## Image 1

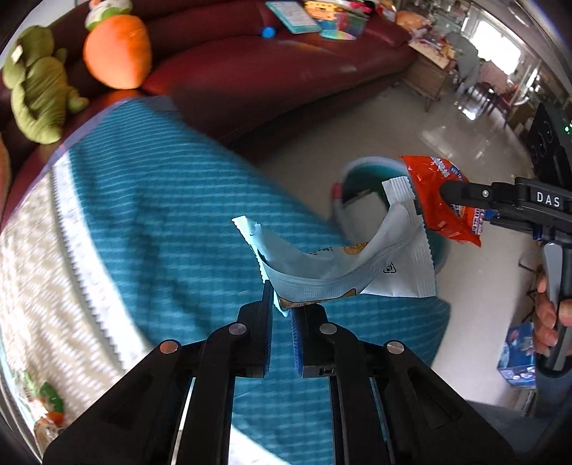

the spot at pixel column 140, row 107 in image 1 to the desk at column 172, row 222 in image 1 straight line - 283 mm.
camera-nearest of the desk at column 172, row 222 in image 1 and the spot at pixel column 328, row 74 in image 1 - The desk at column 172, row 222 in image 1.
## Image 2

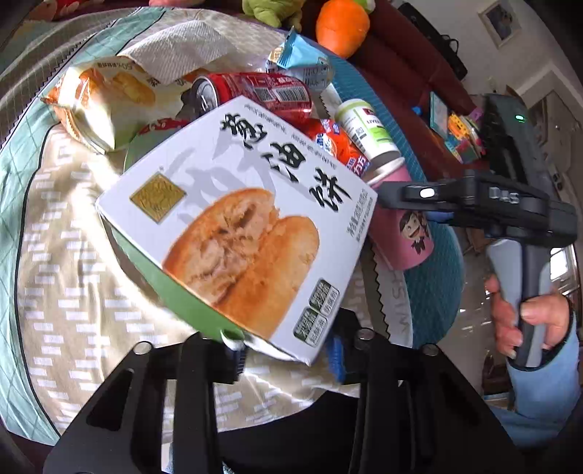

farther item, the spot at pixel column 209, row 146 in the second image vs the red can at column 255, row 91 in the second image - The red can at column 255, row 91 in the second image.
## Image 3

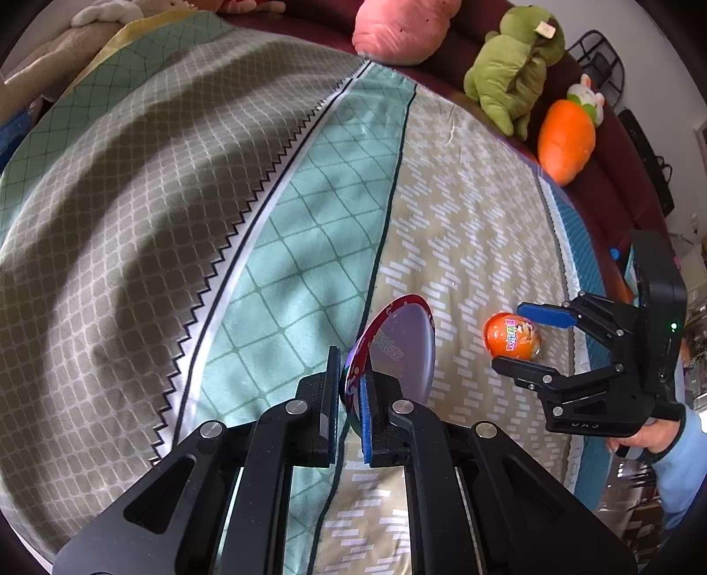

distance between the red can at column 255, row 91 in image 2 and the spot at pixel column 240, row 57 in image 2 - 198 mm.
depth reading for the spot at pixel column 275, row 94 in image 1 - 524 mm.
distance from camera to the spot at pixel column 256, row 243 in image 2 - 82 mm.
